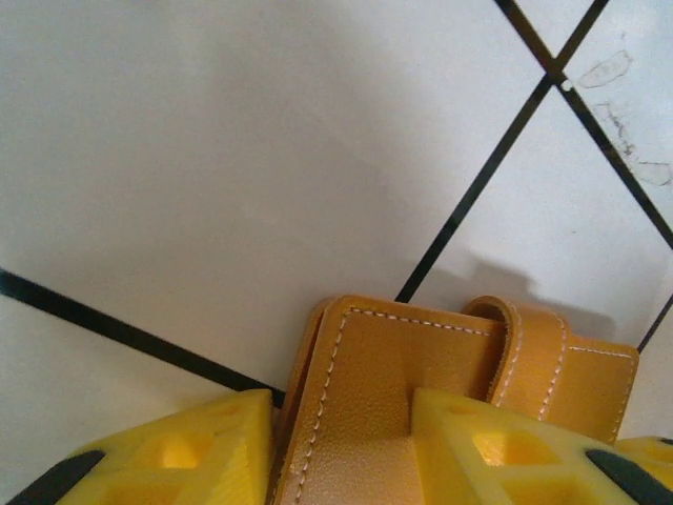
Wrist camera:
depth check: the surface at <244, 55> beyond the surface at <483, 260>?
No
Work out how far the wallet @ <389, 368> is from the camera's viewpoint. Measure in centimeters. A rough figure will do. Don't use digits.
Nine centimetres
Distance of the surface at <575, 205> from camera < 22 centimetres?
Yes
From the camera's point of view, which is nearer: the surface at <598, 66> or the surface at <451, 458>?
The surface at <451, 458>
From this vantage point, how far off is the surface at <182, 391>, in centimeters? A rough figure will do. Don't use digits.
Eight centimetres
